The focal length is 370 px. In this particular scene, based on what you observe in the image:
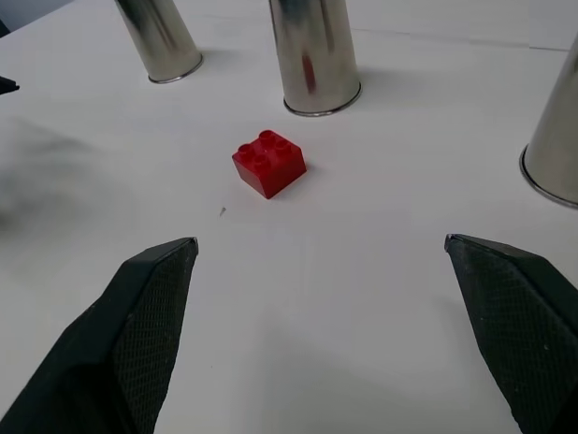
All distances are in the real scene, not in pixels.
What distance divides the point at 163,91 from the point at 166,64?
2.6cm

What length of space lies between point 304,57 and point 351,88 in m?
0.044

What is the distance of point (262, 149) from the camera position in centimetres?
22.1

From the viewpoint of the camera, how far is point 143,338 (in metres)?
0.066

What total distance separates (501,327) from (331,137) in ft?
0.609

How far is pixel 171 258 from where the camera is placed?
8.3 cm

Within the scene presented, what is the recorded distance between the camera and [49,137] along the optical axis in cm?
33.0

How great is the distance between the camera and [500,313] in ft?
0.254

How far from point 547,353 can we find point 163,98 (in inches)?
13.45

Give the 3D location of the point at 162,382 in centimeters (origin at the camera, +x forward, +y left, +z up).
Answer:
(7.4, 2.6, -3.4)

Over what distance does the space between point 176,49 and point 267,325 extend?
0.294 m

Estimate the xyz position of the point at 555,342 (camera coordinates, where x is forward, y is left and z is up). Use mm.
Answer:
(62, -45, -21)

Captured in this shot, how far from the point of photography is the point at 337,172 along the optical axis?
22.2cm

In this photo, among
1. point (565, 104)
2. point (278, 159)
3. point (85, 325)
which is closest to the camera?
point (85, 325)

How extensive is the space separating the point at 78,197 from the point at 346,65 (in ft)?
0.687

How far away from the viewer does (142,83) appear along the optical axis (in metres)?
0.365

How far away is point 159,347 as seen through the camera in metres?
0.073

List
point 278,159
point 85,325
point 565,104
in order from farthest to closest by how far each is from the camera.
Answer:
point 278,159 → point 565,104 → point 85,325

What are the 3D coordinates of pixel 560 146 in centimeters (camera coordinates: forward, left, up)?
(16.9, -12.5, 3.3)

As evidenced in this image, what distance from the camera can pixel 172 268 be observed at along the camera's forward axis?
0.083m

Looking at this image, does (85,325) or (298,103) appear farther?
(298,103)

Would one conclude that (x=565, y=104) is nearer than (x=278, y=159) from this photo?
Yes

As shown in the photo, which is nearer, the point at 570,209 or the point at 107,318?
the point at 107,318
